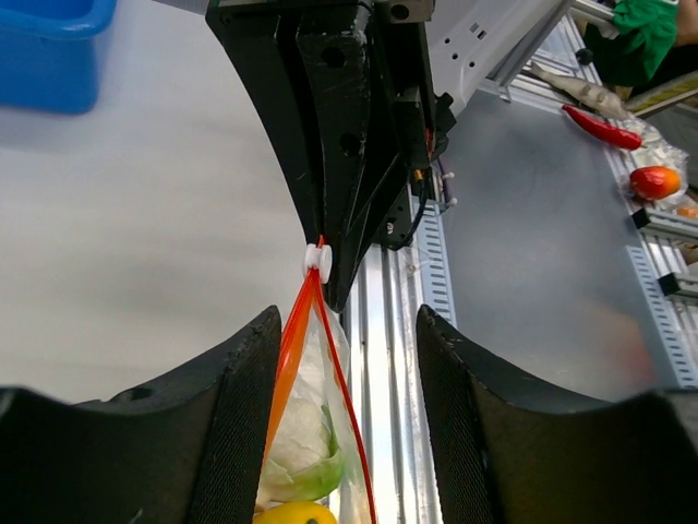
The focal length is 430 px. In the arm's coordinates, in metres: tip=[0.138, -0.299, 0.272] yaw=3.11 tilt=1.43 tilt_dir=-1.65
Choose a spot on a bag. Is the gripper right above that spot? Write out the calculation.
Bag: pixel (313, 452)
Going straight down, the gripper lands at: (257, 437)
Error right in the image ≈ 0.032 m
Error up in the image ≈ -0.021 m
Image right, in the arm's axes = (cos(yaw), sin(yaw)) = (cos(3.11), sin(3.11)) = (-1.000, 0.032)
Image up, in the arm's axes = (-sin(yaw), cos(yaw)) = (-0.032, -1.000)
Move = error right × image right + error up × image up = 0.032 × (-1.000, 0.032) + (-0.021) × (-0.032, -1.000) = (-0.031, 0.022) m
Goal = tip + move = (0.138, -0.299) + (-0.031, 0.022) = (0.107, -0.277) m
Length of the move = √((-0.031)² + 0.022²) = 0.038 m
Lined up (within 0.02 m)? 0.038 ≥ 0.02, so no
